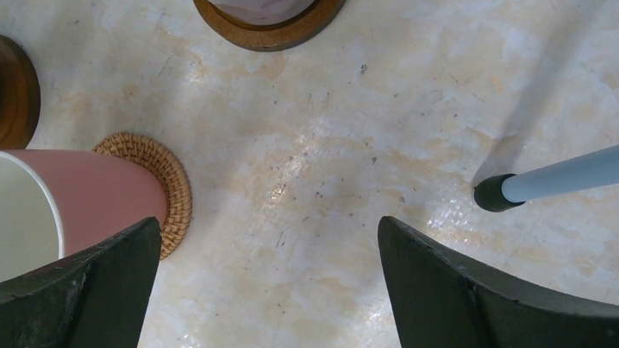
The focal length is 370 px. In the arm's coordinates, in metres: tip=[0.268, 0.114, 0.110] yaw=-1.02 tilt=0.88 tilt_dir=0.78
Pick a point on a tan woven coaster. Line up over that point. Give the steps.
Tan woven coaster: pixel (137, 148)
Spot straight below the gripper: (311, 201)
Gap right in the image ≈ -0.128 m
Gap up in the image ≈ 0.035 m
Image right, in the arm's axes = (cos(yaw), sin(yaw)) = (cos(-1.02), sin(-1.02)) = (0.523, -0.852)
Image up, in the arm's axes = (-sin(yaw), cos(yaw)) = (0.852, 0.523)
Move = gap right × image right + gap up × image up = -0.128 × (0.523, -0.852) + 0.035 × (0.852, 0.523) = (-0.037, 0.127) m
New position = tip + move = (0.268, 0.114) + (-0.037, 0.127) = (0.231, 0.241) m
Length of the move = √((-0.037)² + 0.127²) = 0.132 m
Lined up already (within 0.02 m)? 0.132 ≥ 0.02, so no
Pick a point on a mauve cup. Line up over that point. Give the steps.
Mauve cup: pixel (30, 205)
Spot straight below the gripper: (311, 201)
Gap right in the image ≈ -0.155 m
Gap up in the image ≈ 0.000 m
Image right, in the arm's axes = (cos(yaw), sin(yaw)) = (cos(-1.02), sin(-1.02)) = (0.523, -0.852)
Image up, in the arm's axes = (-sin(yaw), cos(yaw)) = (0.852, 0.523)
Move = gap right × image right + gap up × image up = -0.155 × (0.523, -0.852) + 0.000 × (0.852, 0.523) = (-0.081, 0.132) m
New position = tip + move = (0.268, 0.114) + (-0.081, 0.132) = (0.187, 0.246) m
Length of the move = √((-0.081)² + 0.132²) = 0.155 m
Lined up already (within 0.02 m)? 0.155 ≥ 0.02, so no
